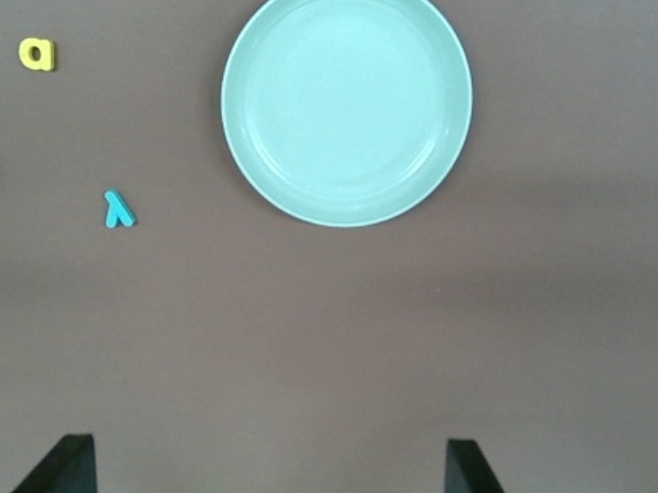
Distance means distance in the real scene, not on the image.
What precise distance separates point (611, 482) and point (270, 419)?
1.201 ft

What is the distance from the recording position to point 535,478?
2.070 ft

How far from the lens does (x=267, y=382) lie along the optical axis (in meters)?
0.582

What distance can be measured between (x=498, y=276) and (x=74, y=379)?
41.6 centimetres

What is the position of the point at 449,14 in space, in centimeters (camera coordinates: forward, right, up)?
(47.4, 9.6, 18.6)

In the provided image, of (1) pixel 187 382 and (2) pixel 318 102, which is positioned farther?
(1) pixel 187 382

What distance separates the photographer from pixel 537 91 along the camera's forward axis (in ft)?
1.631

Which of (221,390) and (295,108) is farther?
(221,390)

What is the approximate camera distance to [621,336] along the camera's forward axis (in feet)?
1.895

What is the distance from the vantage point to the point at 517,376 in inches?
23.18

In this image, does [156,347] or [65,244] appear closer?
[65,244]

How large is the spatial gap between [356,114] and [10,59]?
11.26 inches

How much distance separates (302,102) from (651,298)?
0.372 m

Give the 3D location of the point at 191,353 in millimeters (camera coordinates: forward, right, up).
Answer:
(569, -131, -102)

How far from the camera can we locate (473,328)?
569mm

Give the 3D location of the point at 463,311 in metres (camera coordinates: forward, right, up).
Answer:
(0.563, 0.125, -0.061)

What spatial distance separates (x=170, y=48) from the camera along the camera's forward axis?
475 mm

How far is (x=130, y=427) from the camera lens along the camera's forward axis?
1.951ft

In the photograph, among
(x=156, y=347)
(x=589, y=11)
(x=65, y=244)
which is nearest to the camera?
(x=589, y=11)

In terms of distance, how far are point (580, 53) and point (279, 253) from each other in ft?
0.997

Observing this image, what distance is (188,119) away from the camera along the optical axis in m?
0.494

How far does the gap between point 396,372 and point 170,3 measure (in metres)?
0.386

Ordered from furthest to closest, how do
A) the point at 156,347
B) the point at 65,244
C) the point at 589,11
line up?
the point at 156,347 → the point at 65,244 → the point at 589,11
